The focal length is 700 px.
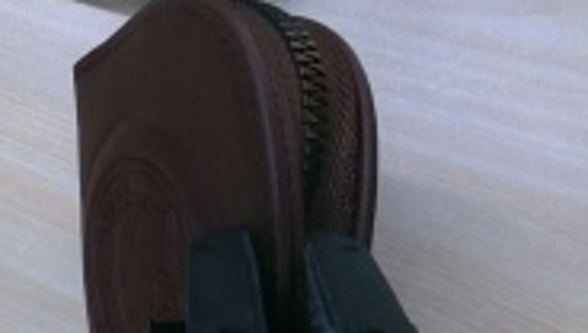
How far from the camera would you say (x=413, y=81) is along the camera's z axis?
207 millimetres

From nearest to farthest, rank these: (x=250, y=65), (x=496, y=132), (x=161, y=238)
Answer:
(x=250, y=65)
(x=161, y=238)
(x=496, y=132)

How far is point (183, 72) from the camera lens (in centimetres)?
12.5

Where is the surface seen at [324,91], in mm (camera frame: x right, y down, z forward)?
(5, -12, 118)

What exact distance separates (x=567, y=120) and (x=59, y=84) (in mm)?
150

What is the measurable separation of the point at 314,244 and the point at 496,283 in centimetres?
11.4

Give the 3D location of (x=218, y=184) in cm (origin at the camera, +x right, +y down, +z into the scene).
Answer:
(-1.3, 0.3, 11.6)

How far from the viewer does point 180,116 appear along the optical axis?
0.416 ft

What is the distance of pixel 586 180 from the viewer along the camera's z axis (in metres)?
0.201

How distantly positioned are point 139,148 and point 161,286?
0.028 metres

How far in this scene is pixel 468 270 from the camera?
20.2 centimetres

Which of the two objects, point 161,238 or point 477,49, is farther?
point 477,49

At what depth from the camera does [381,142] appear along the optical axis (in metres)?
0.207

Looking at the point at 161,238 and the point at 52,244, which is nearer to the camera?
the point at 161,238

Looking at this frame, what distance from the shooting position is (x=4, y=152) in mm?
219

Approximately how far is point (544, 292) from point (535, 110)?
0.166 feet

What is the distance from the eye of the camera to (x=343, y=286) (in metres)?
0.088

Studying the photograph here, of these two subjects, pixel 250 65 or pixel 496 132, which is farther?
pixel 496 132

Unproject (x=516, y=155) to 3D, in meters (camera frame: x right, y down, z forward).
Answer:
(0.061, -0.002, 0.203)

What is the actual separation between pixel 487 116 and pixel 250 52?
0.113 meters

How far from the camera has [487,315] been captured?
20.1 centimetres

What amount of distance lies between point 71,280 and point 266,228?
0.434ft

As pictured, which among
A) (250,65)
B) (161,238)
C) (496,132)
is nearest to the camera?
(250,65)
